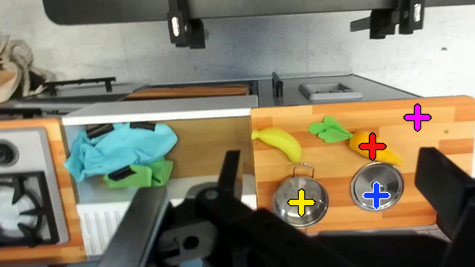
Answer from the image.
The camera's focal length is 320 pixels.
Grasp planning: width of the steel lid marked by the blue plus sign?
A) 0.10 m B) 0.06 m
A) 0.10 m
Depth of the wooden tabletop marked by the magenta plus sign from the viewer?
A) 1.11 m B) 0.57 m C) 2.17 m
B) 0.57 m
